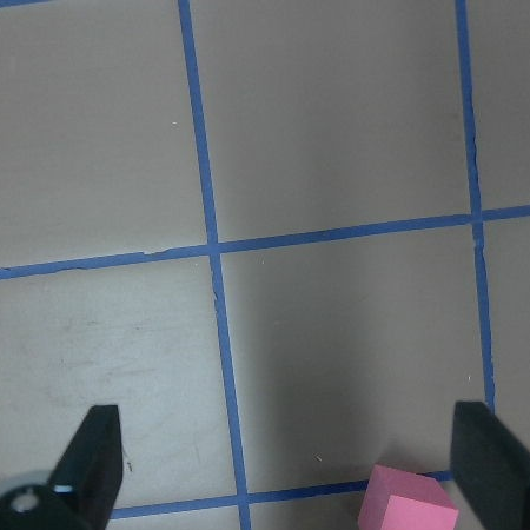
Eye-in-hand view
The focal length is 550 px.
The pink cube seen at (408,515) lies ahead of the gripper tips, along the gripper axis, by 26 centimeters.
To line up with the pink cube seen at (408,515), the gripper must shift right.
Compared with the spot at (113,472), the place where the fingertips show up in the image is higher.
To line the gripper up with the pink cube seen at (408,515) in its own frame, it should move 12 centimeters right and 21 centimeters down.
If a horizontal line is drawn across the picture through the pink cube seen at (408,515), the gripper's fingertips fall above it.
